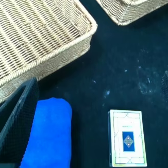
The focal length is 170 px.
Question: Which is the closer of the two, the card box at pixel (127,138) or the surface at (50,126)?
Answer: The surface at (50,126).

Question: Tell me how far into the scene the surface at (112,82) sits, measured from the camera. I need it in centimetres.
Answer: Around 34.2 cm.

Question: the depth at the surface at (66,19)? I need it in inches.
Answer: Around 14.9 in.

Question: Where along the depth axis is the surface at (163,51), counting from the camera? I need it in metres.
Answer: Around 0.396 m.

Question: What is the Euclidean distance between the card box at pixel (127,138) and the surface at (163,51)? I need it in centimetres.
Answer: Around 23.5 cm.

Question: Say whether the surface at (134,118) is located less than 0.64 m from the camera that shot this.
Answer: Yes.

